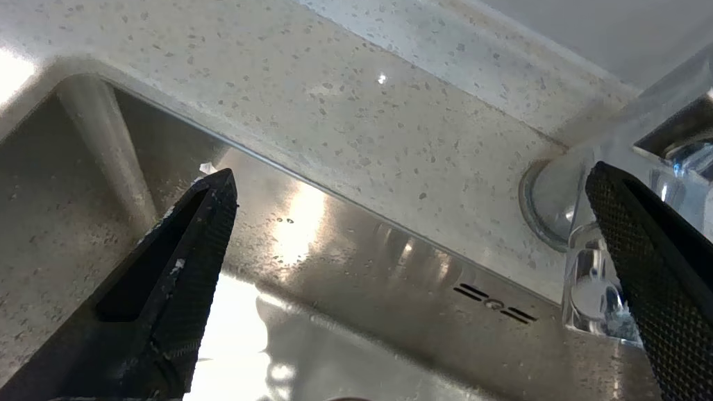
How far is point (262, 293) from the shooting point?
39.5 centimetres

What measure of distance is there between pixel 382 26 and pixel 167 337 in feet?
0.69

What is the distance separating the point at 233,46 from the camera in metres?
0.23

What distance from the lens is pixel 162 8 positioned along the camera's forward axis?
231mm

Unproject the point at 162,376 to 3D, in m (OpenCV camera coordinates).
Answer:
(-0.032, 0.029, 0.074)

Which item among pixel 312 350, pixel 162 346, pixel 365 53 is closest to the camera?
pixel 162 346

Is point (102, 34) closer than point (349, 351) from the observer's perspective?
Yes

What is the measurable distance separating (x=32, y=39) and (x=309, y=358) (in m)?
0.29

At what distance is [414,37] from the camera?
0.798 ft

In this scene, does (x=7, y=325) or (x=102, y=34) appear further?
(x=7, y=325)

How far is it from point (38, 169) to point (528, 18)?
25.4 cm

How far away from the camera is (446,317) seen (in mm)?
297

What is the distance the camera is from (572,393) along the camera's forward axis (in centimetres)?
32.6

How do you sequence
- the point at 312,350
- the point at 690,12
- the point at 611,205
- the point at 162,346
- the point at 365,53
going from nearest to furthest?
1. the point at 162,346
2. the point at 611,205
3. the point at 690,12
4. the point at 365,53
5. the point at 312,350

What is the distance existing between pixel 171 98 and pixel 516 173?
0.18 m

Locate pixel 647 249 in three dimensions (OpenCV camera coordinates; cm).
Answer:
(5.7, 1.0, 8.5)

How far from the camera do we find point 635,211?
9.1cm

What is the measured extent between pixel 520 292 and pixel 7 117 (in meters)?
0.25

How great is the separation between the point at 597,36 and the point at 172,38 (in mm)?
208

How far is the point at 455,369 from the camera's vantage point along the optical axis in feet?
1.27

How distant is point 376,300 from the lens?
323 millimetres

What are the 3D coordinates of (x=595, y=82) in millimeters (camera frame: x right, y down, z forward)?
(123, -60, 225)

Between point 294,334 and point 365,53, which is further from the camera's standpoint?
point 294,334
